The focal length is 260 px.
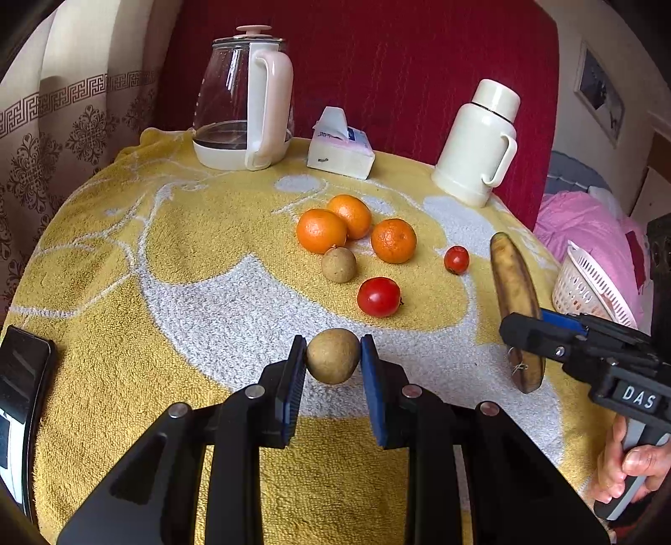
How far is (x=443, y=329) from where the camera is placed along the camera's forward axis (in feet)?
0.613

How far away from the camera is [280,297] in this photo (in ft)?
0.580

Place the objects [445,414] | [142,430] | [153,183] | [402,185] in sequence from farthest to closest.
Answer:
[402,185] > [153,183] > [142,430] > [445,414]

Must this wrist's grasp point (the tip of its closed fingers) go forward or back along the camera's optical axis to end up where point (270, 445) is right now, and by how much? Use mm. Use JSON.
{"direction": "back", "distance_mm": 64}

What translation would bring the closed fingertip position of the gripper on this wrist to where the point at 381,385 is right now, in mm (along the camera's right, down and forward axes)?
(17, 3, -47)

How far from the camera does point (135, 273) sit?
15.0 cm

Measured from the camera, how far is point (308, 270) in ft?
0.664

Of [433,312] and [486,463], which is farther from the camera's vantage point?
[433,312]

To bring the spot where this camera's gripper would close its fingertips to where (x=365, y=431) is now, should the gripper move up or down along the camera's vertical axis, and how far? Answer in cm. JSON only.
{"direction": "down", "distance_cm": 4.9}

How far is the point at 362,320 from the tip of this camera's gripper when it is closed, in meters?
0.052

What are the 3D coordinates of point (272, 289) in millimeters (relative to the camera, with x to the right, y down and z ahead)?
(-43, 9, 180)

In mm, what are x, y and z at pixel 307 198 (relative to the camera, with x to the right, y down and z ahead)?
(-28, -85, 271)

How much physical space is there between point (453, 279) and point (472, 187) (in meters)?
0.270

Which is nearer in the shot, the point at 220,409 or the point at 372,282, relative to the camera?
the point at 220,409

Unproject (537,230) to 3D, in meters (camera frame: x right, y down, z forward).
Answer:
(1.162, -0.264, 1.112)

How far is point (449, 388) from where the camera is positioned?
14.9 centimetres

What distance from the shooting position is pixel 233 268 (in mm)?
185

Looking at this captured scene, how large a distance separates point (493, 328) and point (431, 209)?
198mm

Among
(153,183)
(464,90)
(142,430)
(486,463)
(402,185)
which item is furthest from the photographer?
(464,90)

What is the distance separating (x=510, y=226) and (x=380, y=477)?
0.490 metres

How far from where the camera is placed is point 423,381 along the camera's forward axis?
0.151 m

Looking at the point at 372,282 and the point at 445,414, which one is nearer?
the point at 445,414

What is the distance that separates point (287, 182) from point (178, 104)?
2.596 ft

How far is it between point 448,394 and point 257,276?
0.522 feet

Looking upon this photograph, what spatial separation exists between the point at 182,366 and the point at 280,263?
0.108 metres

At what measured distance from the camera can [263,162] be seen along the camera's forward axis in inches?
12.14

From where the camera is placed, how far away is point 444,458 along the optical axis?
0.161 feet
